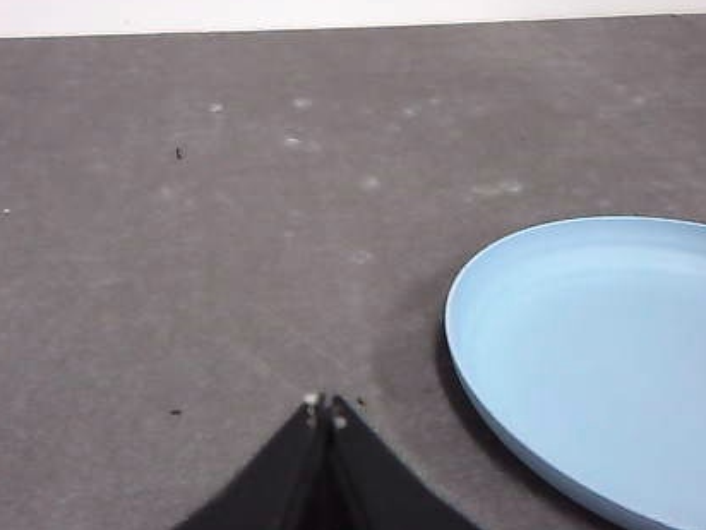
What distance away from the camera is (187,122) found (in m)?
0.557

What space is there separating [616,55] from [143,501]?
60.3 cm

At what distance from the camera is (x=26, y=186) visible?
46.4 centimetres

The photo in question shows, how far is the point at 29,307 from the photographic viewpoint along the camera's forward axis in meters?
0.359

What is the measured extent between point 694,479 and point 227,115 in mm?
406

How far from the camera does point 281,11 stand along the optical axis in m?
0.755

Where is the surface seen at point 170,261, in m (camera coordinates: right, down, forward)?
(-0.094, -0.002, 0.399)

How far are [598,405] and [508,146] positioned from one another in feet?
0.864

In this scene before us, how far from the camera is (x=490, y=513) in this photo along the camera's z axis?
269 mm

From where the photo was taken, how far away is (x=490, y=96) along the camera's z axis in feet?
2.026

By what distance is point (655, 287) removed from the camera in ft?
1.259

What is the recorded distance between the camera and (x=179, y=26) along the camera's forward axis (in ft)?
2.440

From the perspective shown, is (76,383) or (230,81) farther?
(230,81)

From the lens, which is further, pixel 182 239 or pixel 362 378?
pixel 182 239

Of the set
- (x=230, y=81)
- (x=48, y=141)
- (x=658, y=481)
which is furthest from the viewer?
(x=230, y=81)

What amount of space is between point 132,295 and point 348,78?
0.343 metres

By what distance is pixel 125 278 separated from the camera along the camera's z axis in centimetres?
38.3

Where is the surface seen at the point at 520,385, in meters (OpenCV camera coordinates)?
(0.068, 0.049, 0.321)

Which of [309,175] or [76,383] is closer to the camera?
[76,383]

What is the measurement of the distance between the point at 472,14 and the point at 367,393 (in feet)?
1.900

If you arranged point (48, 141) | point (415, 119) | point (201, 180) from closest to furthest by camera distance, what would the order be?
point (201, 180) → point (48, 141) → point (415, 119)

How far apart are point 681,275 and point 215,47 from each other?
47.7 centimetres

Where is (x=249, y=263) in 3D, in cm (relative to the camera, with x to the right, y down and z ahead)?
(-5.4, -0.1, 40.0)
